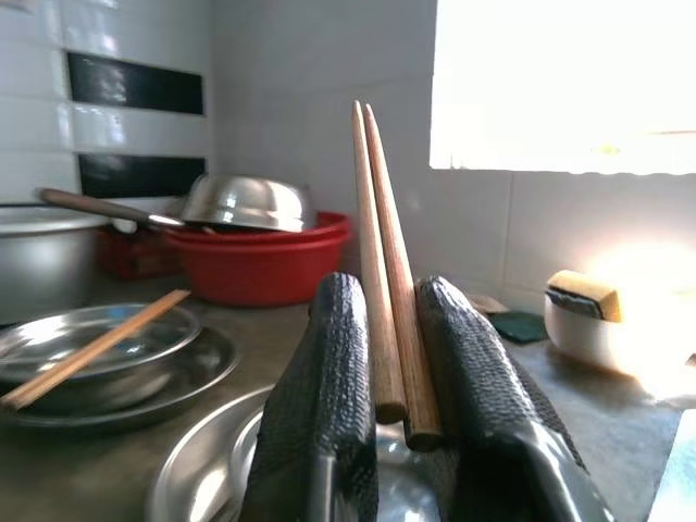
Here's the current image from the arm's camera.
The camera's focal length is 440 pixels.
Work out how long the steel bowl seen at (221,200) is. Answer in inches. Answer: The length of the steel bowl seen at (221,200) is about 7.1 in.
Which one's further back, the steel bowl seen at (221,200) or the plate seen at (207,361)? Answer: Measured from the camera, the farther of the steel bowl seen at (221,200) and the plate seen at (207,361) is the steel bowl.
